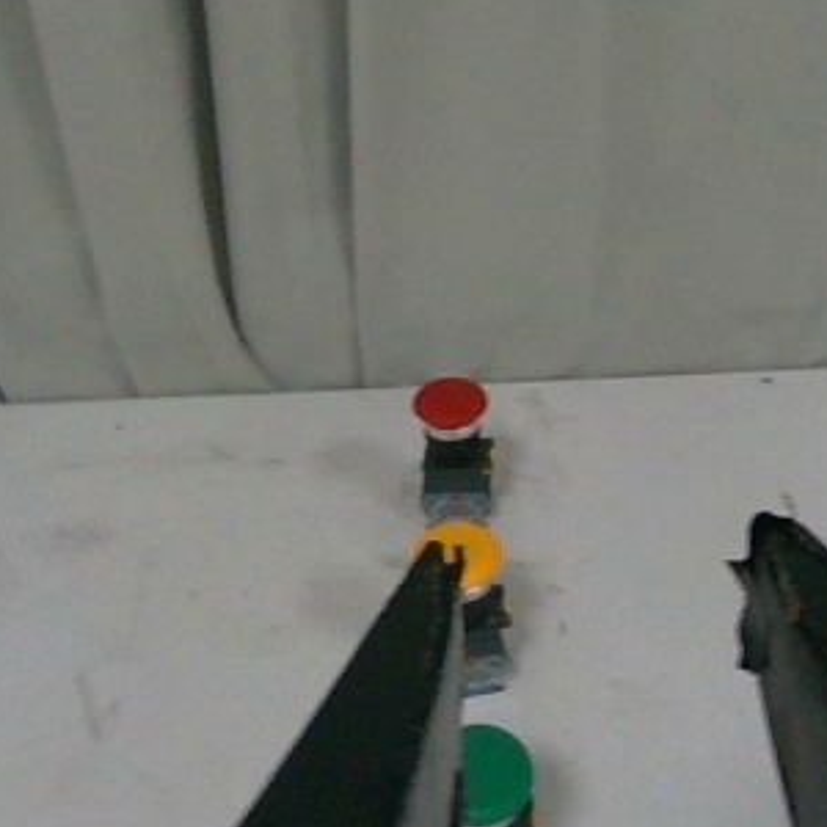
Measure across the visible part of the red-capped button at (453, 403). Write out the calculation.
Actual span: about 3.6 cm
Edges: (414, 403), (486, 403)
Apparent span = 486 - 414 = 72 px
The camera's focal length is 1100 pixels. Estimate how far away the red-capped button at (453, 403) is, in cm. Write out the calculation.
Depth = focal length * actual span / apparent span = 1100 * 3.6 / 72 = 55.0 cm
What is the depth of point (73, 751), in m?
0.478
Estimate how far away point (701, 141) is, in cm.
58.0
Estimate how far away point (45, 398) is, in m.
0.698
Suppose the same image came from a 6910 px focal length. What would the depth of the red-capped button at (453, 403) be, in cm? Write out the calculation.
Depth = focal length * actual span / apparent span = 6910 * 3.6 / 72 = 345.5 cm
